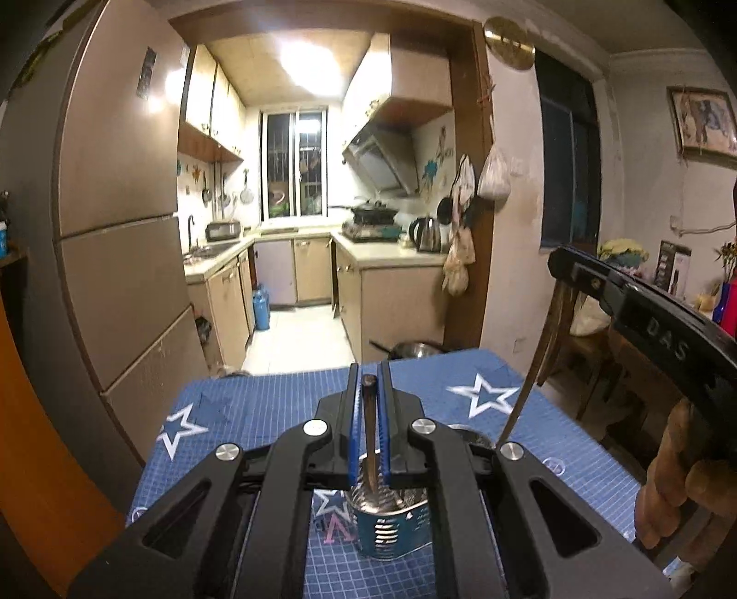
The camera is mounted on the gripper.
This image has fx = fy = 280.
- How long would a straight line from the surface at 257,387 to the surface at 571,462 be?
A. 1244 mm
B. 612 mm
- B
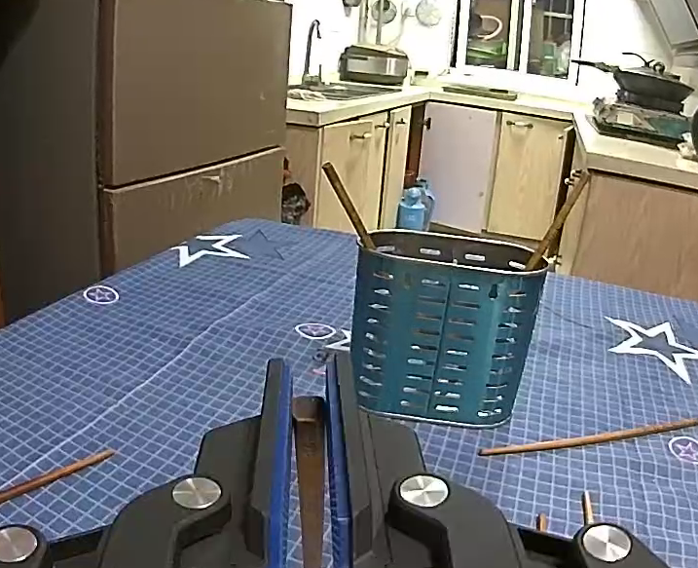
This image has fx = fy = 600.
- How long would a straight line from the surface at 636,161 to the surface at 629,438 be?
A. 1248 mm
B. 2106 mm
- A
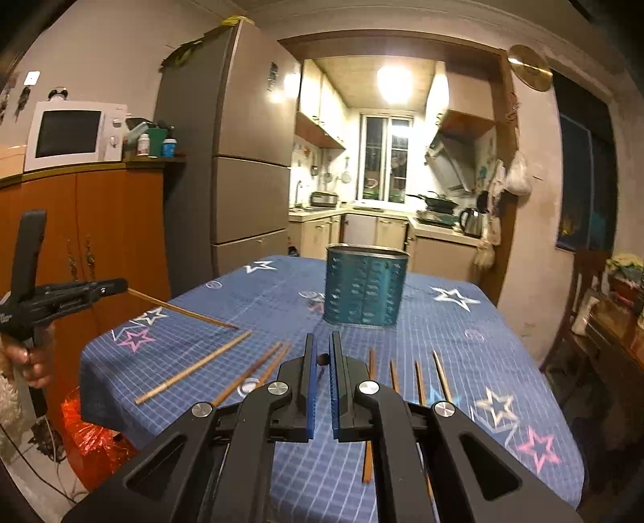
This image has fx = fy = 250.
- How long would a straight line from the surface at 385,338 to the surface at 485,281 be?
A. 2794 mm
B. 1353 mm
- B
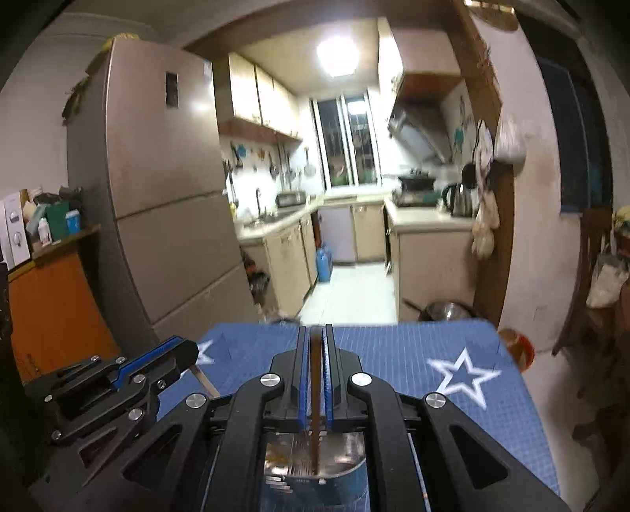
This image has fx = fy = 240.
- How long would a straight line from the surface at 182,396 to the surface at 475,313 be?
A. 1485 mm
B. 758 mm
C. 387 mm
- A
